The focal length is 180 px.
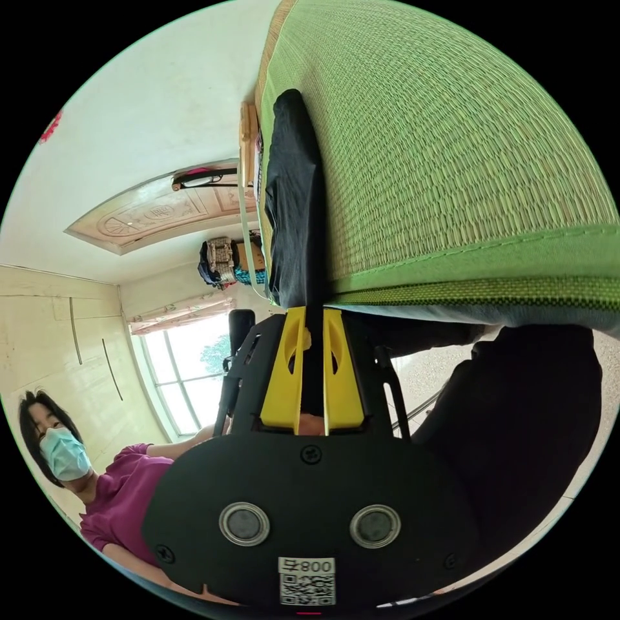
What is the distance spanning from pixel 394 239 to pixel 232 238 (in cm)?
264.5

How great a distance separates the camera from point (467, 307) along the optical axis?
0.074 meters

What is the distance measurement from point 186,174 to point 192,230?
1.005 m

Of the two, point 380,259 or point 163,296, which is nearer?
point 380,259

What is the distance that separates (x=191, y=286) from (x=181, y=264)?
41.7 cm

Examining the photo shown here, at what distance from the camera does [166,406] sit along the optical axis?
9.669 feet

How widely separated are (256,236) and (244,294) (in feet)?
3.490

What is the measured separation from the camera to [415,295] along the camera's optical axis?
0.334 ft

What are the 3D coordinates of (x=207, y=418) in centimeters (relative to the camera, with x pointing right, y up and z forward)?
(-235.5, -233.2, 325.1)

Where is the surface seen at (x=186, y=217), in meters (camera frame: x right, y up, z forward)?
(-1.383, 1.054, 1.532)

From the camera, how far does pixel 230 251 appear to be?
6.978ft

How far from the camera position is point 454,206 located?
60 millimetres

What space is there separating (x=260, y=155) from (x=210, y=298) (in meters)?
2.680

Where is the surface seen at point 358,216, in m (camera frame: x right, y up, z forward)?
(0.040, 0.085, 0.142)

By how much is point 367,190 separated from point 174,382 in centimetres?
436.5

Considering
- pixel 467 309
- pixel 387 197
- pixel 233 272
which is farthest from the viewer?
pixel 233 272

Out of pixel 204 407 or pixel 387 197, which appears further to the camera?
pixel 204 407

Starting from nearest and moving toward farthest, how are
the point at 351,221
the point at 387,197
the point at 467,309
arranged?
the point at 467,309 < the point at 387,197 < the point at 351,221

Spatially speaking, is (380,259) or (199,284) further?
(199,284)

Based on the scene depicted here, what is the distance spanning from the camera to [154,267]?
2.190 metres

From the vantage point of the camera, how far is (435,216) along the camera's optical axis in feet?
0.237

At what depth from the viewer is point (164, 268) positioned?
2.398 meters

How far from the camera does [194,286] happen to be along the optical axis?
2.661m
